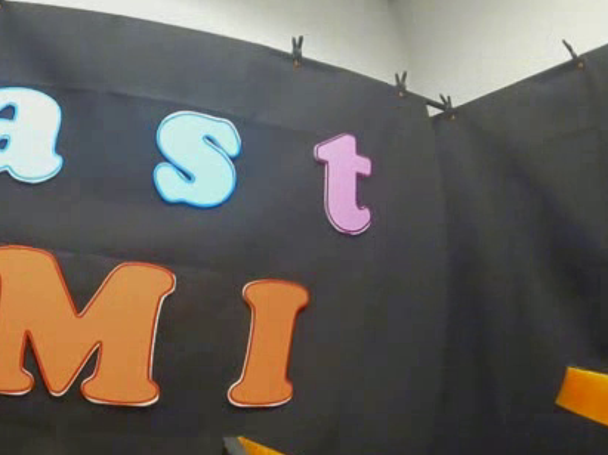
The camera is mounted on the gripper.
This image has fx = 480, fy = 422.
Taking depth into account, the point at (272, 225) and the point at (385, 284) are 33.5 centimeters apart.
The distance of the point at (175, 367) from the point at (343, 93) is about 85.2 centimeters.
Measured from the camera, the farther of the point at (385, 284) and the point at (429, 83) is the point at (429, 83).
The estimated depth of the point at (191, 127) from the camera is 96.1 centimeters.
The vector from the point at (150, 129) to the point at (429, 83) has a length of 152.9 centimeters.
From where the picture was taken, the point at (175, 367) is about 84.7 centimeters away.
